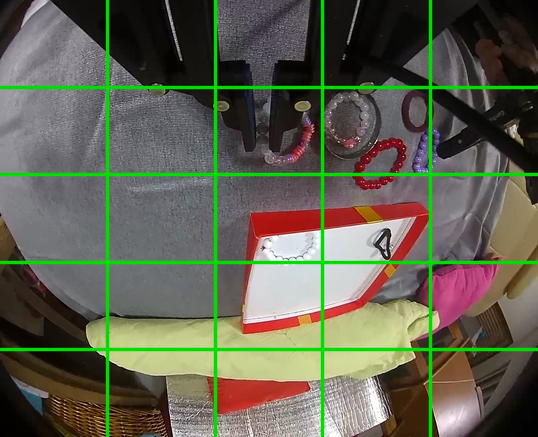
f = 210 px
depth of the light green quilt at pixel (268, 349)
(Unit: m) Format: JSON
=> {"estimate_m": 0.306}
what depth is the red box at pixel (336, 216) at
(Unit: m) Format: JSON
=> {"estimate_m": 0.199}
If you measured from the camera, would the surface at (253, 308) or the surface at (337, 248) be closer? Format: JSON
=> {"estimate": "surface at (337, 248)"}
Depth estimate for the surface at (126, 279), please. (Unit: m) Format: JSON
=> {"estimate_m": 0.226}
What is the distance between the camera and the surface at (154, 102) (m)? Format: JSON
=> {"estimate_m": 0.116}
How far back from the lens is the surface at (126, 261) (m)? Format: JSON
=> {"estimate_m": 0.204}
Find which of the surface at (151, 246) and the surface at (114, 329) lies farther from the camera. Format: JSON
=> {"estimate": "surface at (114, 329)"}
